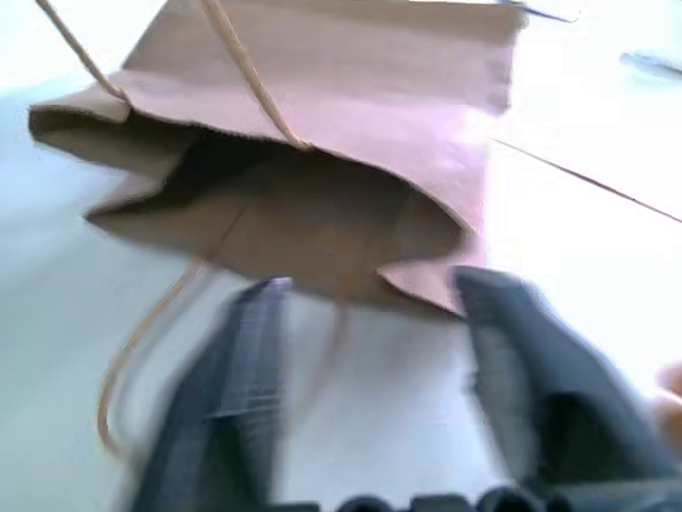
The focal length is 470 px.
Depth estimate for the spot at pixel (553, 75), please. Measure in cm. Just the number.

36.9

Let me know the depth of the spot at pixel (592, 34). Measure in cm. Just the number.

40.8

Tell me the distance between the camera and the spot at pixel (219, 237). Measure in cm. Just the number.

23.5

Ranking the spot at pixel (619, 180) and the spot at pixel (648, 281) by distance from the camera, which comes out farther?

spot at pixel (619, 180)

The spot at pixel (635, 203): more than 60 cm from the lens or not?

no

How far away from the viewer does the spot at pixel (560, 20) sit (cm)? Just the number.

43.7

